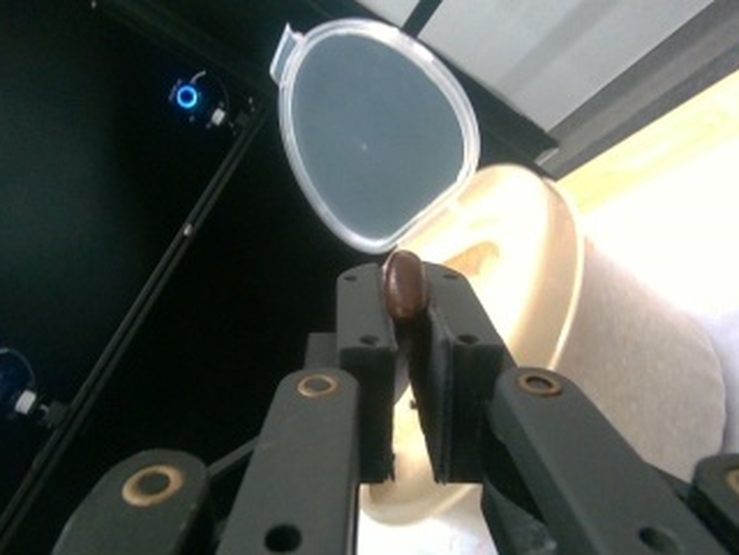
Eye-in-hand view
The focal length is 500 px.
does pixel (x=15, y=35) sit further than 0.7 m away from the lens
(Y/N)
Y.

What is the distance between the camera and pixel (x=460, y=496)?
The camera is 20.3 cm from pixel (x=460, y=496).

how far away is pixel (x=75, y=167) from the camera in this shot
Estimated at 119.9 cm.

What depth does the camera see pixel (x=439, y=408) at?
About 8.2 cm from the camera.

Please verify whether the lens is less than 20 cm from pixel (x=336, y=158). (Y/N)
N.

